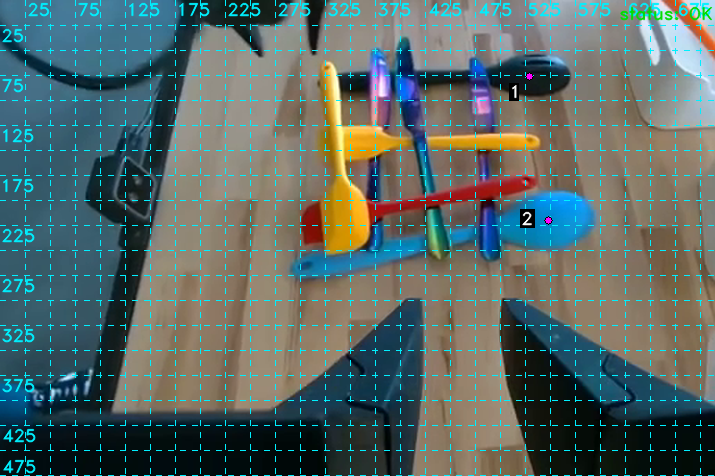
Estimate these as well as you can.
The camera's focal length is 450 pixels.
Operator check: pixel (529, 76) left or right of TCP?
Hmm, right.
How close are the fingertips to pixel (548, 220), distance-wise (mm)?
It measures 313 mm.
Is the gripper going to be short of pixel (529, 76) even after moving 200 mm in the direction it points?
Yes.
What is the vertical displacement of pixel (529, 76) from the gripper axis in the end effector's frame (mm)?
Nudge it 49 mm up.
